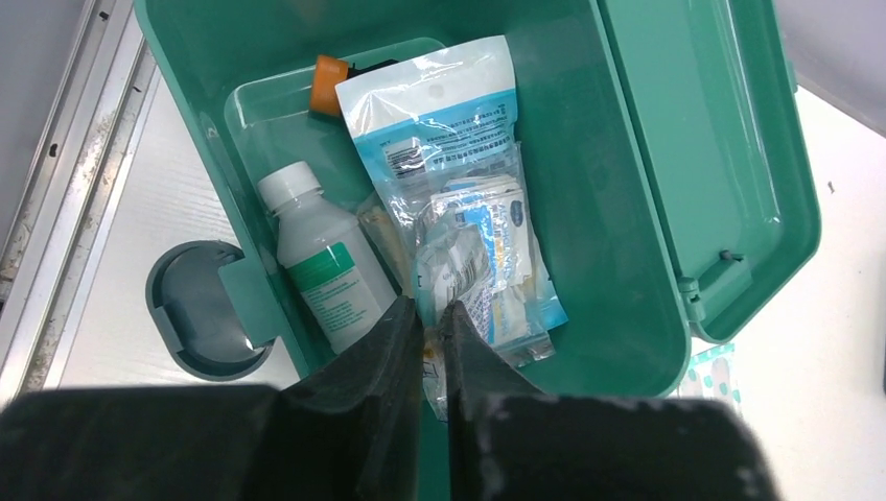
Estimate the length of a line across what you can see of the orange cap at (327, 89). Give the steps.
Actual span ≈ 2.7 cm
Edge pixels: (323, 113), (333, 59)
Span in the image = √((333 − 323)² + (113 − 59)²) = 55 px
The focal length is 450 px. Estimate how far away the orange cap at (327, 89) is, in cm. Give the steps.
Distance from the camera = focal length × actual span ÷ span in the image = 450 × 2.7 ÷ 55 = 22.1 cm
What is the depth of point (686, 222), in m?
0.260
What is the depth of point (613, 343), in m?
0.242
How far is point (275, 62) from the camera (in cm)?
24.0
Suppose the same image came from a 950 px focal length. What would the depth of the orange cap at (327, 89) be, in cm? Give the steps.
Distance from the camera = focal length × actual span ÷ span in the image = 950 × 2.7 ÷ 55 = 46.6 cm
